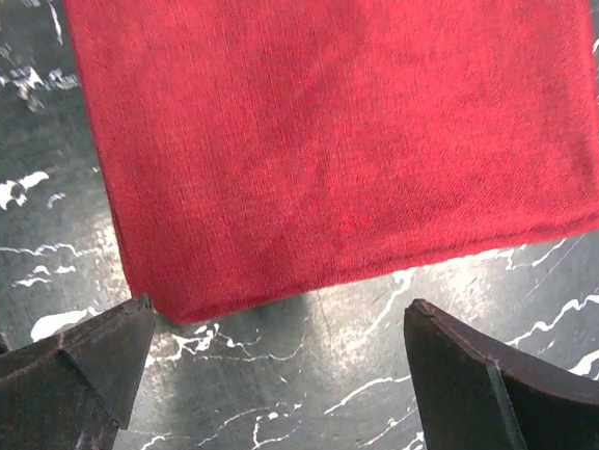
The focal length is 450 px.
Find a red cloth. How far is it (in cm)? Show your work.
Position in the image: (345, 140)
Edges: (101, 164), (598, 110)
Size in pixels = sqrt((598 - 101)^2 + (164 - 110)^2) = 500 px
True size ≈ 25.3 cm
Depth = focal length * true size / size in pixels = 450 * 25.3 / 500 = 22.8 cm
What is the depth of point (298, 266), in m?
0.215
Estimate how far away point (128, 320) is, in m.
0.128
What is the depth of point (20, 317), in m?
0.208
